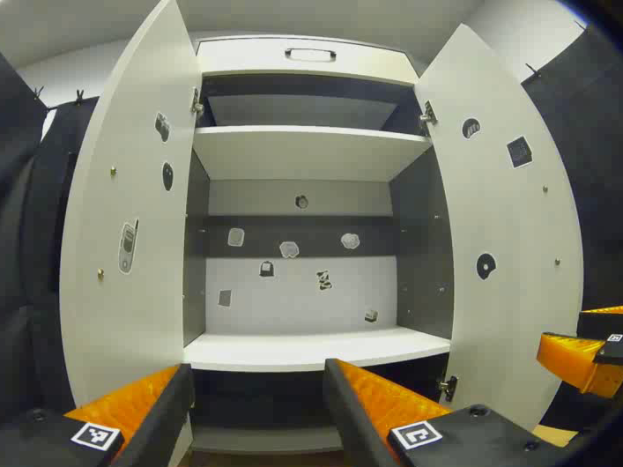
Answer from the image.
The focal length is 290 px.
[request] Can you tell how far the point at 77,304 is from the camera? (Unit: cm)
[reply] Around 14.2 cm
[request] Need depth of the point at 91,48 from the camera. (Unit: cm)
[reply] Around 100.2 cm
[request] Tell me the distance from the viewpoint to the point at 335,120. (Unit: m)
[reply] Around 0.766 m
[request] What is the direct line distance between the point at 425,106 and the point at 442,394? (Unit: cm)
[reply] Around 68.2 cm
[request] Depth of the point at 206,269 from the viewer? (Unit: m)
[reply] Around 0.713 m
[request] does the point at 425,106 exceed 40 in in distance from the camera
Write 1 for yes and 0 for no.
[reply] 0
